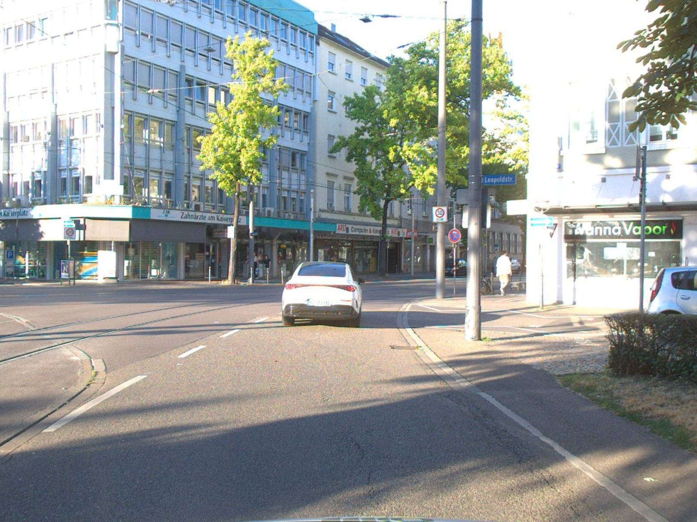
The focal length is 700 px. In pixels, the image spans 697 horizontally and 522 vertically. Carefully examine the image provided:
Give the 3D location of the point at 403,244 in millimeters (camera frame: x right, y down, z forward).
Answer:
(5292, -1531, 67862)

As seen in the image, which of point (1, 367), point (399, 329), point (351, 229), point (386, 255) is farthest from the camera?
point (386, 255)

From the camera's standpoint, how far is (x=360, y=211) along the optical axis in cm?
5480

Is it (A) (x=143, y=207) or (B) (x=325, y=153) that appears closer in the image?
(A) (x=143, y=207)

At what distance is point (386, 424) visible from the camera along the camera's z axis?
22.0 feet

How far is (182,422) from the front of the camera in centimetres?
655

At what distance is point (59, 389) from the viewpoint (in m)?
8.02

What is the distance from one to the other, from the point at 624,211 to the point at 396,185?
30.8 metres

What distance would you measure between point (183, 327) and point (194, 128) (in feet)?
102

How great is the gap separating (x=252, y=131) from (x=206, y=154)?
365 centimetres

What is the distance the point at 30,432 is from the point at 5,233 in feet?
125

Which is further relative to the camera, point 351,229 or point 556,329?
point 351,229

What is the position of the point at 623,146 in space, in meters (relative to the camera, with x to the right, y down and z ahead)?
(9.54, -3.80, 24.51)

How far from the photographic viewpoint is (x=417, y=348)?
43.0 ft

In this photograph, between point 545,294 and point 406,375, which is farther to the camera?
point 545,294

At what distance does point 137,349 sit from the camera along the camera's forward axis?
11.5 metres

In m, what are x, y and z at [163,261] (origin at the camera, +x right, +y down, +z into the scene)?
(-11.13, 0.03, 42.06)

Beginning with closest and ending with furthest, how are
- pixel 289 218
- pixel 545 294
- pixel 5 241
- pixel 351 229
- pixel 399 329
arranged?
1. pixel 399 329
2. pixel 545 294
3. pixel 5 241
4. pixel 289 218
5. pixel 351 229

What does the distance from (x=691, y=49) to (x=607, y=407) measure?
357 centimetres

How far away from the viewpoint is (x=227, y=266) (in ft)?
154

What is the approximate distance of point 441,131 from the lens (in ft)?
94.7

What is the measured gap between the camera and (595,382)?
871cm

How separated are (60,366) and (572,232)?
1985 cm
